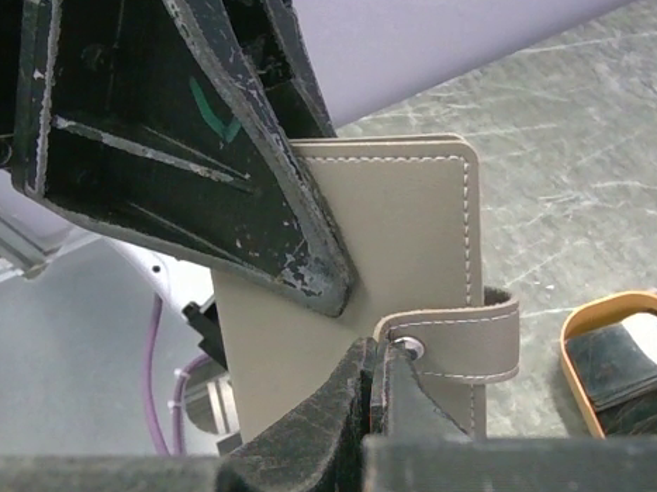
What distance is the point at (547,56) from the camera at?
72.2 cm
Compute the depth of the point at (109,187) in camera coordinates.
16.8 cm
What's the z-distance of the point at (33,51) from the camera?
14.6 cm
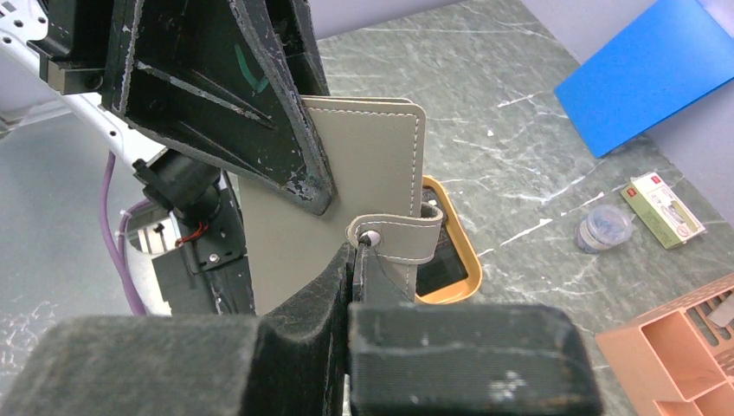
What distance is the point at (580,79) from the camera at?
66.5 cm
Compute the depth of the point at (713,371) in camera coordinates.
42.5 cm
What's the z-distance of the point at (617,247) from the camera?
57.5 cm
